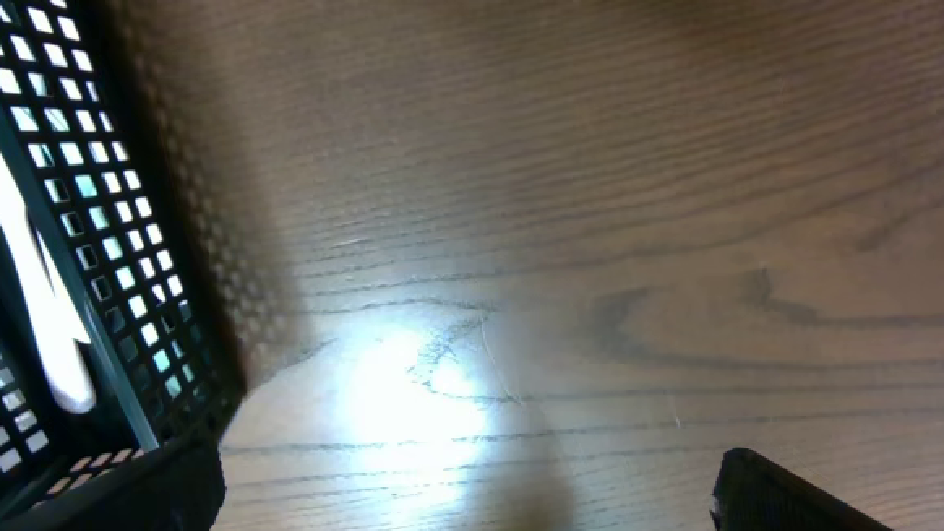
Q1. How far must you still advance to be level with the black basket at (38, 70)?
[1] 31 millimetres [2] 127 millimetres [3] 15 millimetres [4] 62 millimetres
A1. 2

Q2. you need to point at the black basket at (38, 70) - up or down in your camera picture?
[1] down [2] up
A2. 2

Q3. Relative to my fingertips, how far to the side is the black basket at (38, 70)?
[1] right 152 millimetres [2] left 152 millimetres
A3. 2

